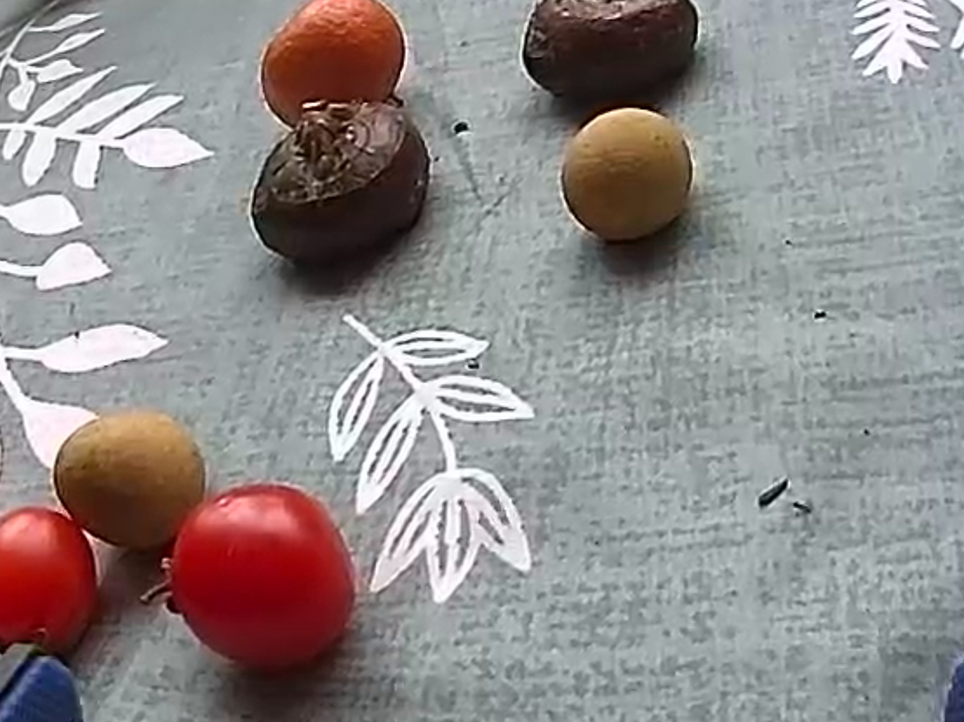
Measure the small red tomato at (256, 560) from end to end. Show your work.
Physical size ≈ 2.9 cm
Edges: (238, 487), (283, 668)
Size in pixels = √((283 - 238)² + (668 - 487)²) = 187 px
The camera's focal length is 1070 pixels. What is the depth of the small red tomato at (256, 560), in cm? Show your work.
Depth = focal length · physical size / size in pixels = 1070 · 2.9 / 187 = 16.6 cm
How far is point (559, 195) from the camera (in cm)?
23.3
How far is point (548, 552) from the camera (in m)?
0.167
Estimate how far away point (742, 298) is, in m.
0.192
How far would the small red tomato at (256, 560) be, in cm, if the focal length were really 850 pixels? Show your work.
Depth = focal length · physical size / size in pixels = 850 · 2.9 / 187 = 13.2 cm
